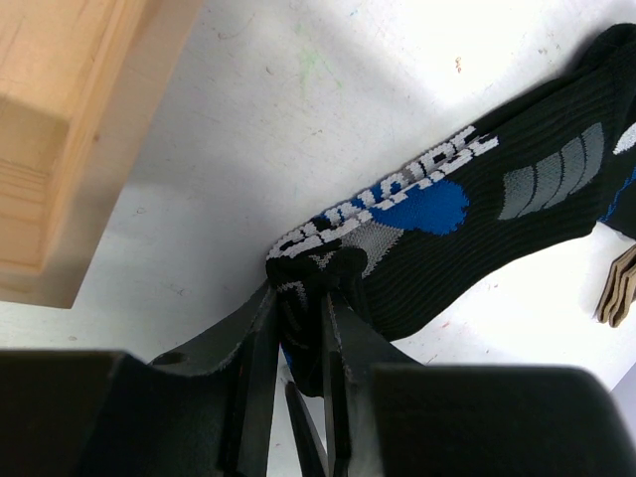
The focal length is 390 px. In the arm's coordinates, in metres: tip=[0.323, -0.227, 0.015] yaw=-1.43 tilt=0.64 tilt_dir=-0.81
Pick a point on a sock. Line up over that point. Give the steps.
Sock: pixel (524, 183)
Where the gripper would land: (301, 287)
Gap right in the image ~ 0.103 m
Gap up in the image ~ 0.028 m
Image right, in the arm's axes = (cos(yaw), sin(yaw)) = (cos(-1.43), sin(-1.43)) = (0.140, -0.990)
Image up, in the arm's axes = (-sin(yaw), cos(yaw)) = (0.990, 0.140)
Move = gap right * image right + gap up * image up = 0.103 * (0.140, -0.990) + 0.028 * (0.990, 0.140) = (0.042, -0.098) m
Goal = tip + move = (0.323, -0.227) + (0.042, -0.098) = (0.365, -0.325) m
Length of the move = sqrt(0.042**2 + (-0.098)**2) = 0.107 m
Lined up before the move (within 0.02 m)? 0.107 >= 0.02, so no
